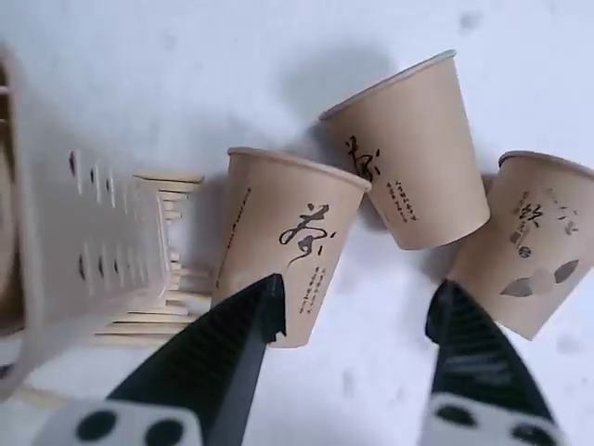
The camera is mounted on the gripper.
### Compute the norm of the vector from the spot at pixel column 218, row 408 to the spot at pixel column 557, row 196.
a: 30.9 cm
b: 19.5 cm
b

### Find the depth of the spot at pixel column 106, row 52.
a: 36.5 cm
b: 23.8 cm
b

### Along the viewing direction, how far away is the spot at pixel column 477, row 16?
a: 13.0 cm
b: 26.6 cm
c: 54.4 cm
b

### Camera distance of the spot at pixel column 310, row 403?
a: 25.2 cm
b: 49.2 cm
a

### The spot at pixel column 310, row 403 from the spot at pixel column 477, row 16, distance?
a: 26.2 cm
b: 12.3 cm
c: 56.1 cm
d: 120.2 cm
a

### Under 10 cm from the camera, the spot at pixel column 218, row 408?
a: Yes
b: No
a

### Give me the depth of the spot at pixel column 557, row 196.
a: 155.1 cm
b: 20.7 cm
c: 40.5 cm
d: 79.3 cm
b

